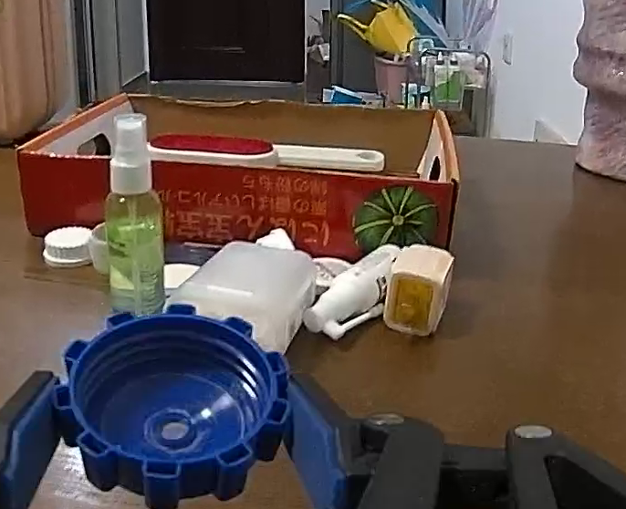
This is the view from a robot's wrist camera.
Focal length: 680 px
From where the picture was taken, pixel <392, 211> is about 44.6 cm away.
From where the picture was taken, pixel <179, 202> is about 46.3 cm away.
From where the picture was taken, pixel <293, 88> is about 464.0 cm away.
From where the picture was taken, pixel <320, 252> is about 46.7 cm away.
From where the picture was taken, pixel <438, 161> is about 55.3 cm away.
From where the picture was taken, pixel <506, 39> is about 193.2 cm away.
